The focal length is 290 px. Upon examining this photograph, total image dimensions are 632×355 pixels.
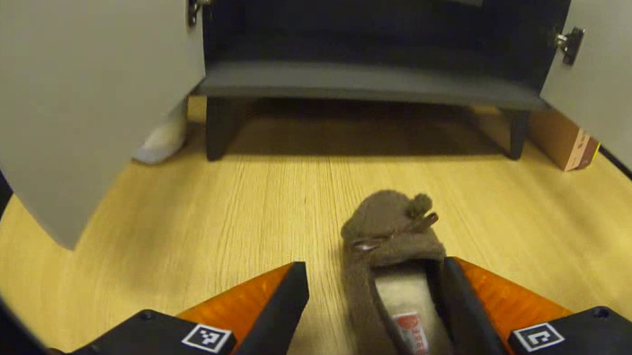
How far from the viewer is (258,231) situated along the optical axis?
290 mm

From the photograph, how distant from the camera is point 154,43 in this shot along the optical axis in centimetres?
18.3

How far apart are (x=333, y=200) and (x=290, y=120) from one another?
19.4 cm

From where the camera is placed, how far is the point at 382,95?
28.6cm

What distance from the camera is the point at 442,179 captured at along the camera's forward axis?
1.147 feet

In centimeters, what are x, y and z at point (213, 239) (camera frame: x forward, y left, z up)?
(27.9, 10.7, -7.4)

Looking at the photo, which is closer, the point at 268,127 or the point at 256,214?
the point at 256,214

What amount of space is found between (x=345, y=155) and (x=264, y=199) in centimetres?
13.4

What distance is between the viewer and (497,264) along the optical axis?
9.64 inches

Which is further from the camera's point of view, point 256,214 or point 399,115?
point 399,115

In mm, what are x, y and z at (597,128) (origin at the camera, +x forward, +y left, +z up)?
(213, -327, 53)

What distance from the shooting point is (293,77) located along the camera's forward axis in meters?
0.296

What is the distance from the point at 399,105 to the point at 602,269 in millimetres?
468

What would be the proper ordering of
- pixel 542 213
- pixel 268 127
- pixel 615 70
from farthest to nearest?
pixel 268 127 → pixel 542 213 → pixel 615 70

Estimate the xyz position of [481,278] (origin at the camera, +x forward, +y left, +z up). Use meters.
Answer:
(0.116, -0.076, -0.059)

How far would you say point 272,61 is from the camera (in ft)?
1.120

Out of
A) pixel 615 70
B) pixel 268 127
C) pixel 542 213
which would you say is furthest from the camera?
pixel 268 127

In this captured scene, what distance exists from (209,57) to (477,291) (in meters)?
0.417

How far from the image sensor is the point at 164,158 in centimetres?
36.8

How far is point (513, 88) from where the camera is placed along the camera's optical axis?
311 millimetres

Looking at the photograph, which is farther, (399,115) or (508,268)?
(399,115)

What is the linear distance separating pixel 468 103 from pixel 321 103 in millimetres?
276

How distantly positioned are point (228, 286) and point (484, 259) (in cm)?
25.1
